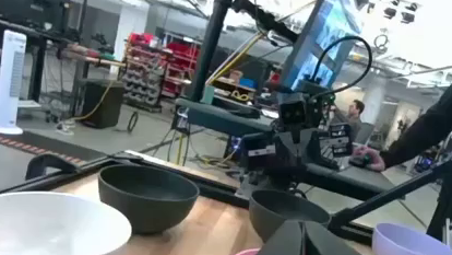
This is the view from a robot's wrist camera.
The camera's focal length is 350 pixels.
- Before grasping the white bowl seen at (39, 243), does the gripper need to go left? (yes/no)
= yes
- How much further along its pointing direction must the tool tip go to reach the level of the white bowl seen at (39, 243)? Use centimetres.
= 21.7
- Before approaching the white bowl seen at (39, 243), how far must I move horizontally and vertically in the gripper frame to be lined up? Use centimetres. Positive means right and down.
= (-24.7, 13.4)
